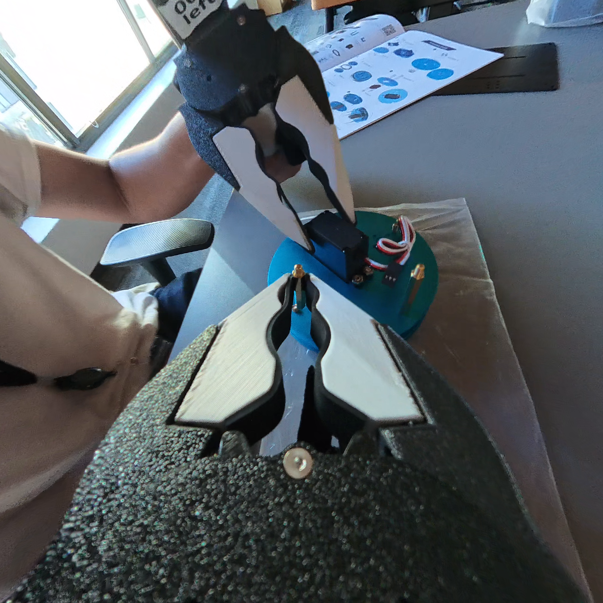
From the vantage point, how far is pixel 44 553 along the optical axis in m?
0.264

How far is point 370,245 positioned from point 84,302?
349 millimetres

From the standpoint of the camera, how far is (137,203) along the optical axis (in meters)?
0.335

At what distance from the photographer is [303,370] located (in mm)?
196

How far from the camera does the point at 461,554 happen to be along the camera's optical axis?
0.132ft

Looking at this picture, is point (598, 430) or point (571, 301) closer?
point (598, 430)

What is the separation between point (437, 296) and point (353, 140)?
0.253 meters

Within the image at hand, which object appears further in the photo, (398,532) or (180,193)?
(180,193)

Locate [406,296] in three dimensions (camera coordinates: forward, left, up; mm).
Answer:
(149, -62, 3)

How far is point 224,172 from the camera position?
172mm

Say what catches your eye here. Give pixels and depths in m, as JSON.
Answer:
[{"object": "brass post", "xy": [298, 270], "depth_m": 0.131}, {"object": "open instruction booklet", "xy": [391, 72], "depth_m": 0.407}, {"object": "motor block", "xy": [339, 244], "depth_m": 0.155}]

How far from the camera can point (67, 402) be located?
0.282m

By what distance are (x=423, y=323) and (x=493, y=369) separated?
0.171 feet

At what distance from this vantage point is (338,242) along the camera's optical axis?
0.156 meters

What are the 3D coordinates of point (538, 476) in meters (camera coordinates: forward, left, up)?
(0.141, -0.132, -0.097)

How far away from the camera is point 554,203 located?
22.8 cm

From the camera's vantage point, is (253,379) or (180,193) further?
(180,193)

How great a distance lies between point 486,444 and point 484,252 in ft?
0.691
